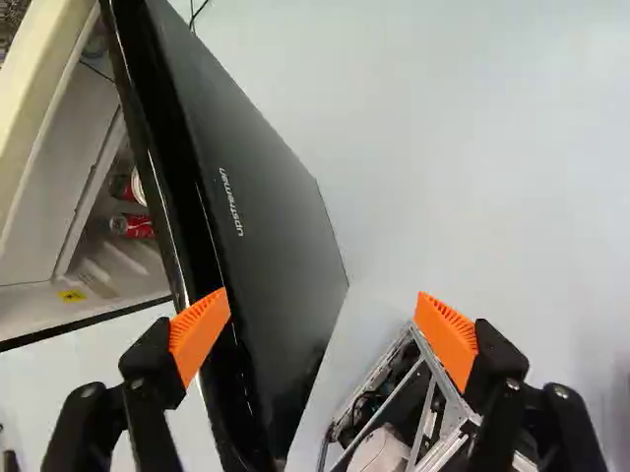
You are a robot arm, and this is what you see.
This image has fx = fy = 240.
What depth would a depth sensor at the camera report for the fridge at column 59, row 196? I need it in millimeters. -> 326
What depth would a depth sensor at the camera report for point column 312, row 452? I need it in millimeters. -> 947
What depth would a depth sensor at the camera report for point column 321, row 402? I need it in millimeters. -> 945
